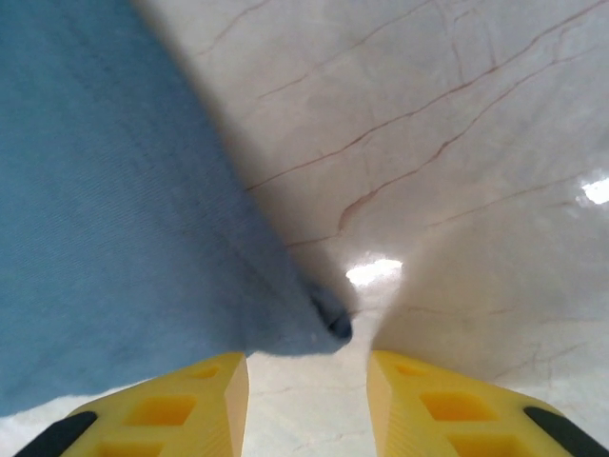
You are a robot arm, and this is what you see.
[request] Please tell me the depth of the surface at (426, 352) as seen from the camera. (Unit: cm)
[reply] Roughly 8.7cm
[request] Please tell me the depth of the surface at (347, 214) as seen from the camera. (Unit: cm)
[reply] Roughly 7.4cm
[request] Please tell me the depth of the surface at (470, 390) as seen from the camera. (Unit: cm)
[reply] Roughly 6.9cm
